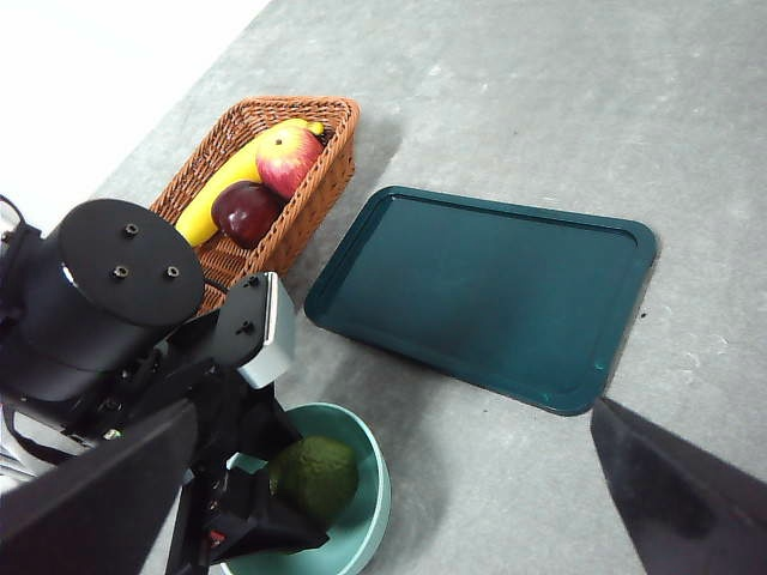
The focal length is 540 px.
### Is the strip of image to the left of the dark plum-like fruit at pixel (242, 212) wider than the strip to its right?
No.

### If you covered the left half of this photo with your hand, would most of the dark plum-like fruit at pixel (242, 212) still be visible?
No.

